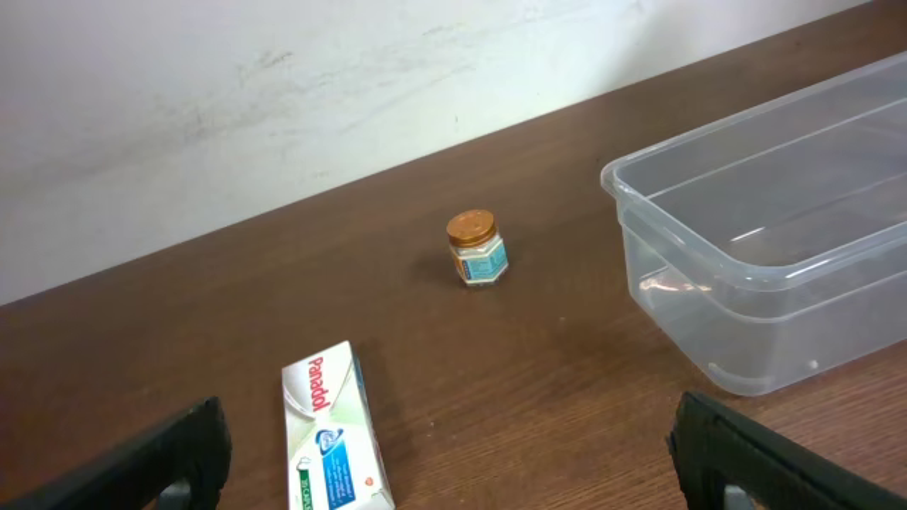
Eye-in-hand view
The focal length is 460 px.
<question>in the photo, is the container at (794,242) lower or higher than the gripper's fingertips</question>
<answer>higher</answer>
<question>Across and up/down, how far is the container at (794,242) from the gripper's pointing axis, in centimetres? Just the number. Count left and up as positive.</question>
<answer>[-24.6, -6.4]</answer>
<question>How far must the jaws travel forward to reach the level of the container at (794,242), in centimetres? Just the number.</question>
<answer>23.0</answer>
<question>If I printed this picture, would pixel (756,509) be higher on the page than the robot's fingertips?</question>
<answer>no</answer>
